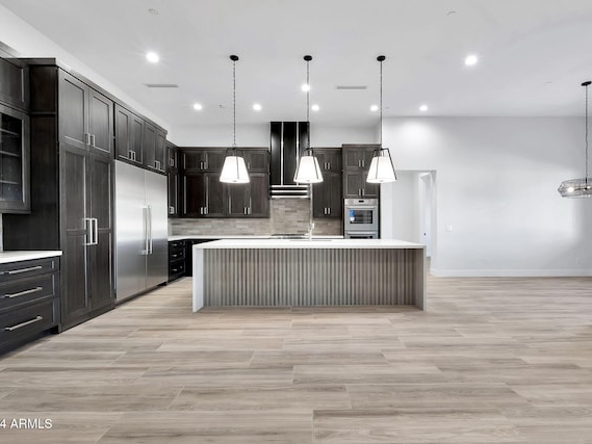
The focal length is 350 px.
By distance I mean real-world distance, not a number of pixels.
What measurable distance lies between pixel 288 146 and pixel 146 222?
333cm

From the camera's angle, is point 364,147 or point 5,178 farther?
point 364,147

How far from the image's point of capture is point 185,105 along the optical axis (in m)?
6.46

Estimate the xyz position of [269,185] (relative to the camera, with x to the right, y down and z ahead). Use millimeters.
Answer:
(-538, -763, 7345)

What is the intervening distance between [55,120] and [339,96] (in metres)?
3.99

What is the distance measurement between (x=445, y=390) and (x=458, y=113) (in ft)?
19.4

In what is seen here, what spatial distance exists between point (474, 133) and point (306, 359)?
6.11m

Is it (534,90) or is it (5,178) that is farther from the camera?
(534,90)

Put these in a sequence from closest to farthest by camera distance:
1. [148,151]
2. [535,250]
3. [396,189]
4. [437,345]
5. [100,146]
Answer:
1. [437,345]
2. [100,146]
3. [148,151]
4. [535,250]
5. [396,189]

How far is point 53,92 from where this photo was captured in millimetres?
3471

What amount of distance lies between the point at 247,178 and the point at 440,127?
4.67 m

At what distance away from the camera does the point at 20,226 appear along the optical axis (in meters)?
3.49

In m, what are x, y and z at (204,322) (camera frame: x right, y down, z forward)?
(-0.99, 1.10, 3.85)

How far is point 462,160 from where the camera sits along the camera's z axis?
22.5ft

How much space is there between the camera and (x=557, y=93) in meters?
5.55

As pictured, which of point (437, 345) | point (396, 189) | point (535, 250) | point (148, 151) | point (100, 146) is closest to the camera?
point (437, 345)

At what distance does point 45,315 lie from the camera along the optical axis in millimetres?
3301

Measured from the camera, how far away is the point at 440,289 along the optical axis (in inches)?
221

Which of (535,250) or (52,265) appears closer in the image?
(52,265)

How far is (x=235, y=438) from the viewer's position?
5.85 feet

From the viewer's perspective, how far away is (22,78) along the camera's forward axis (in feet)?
11.1

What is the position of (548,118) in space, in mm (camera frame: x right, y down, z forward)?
(5090, -2093, 6812)

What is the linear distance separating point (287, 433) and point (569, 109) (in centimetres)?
761
